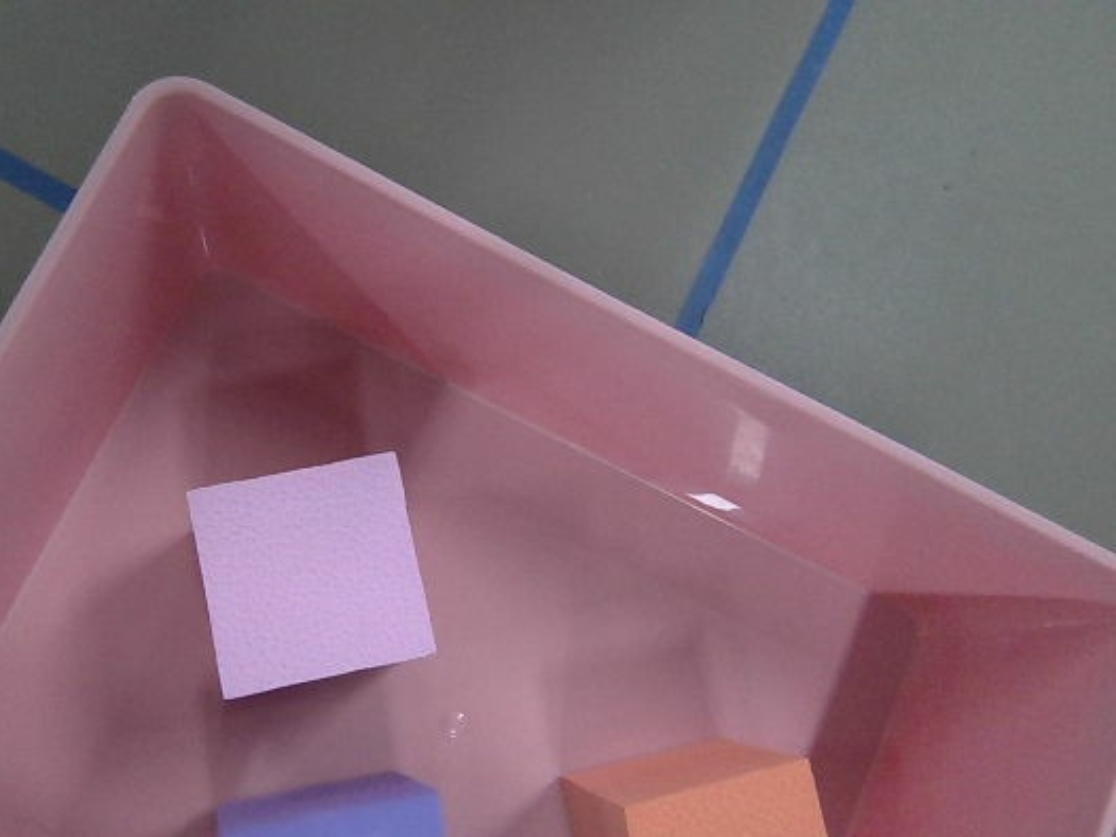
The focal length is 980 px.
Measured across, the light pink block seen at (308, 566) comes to 5.9 centimetres.
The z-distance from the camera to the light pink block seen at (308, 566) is 27.8 centimetres.
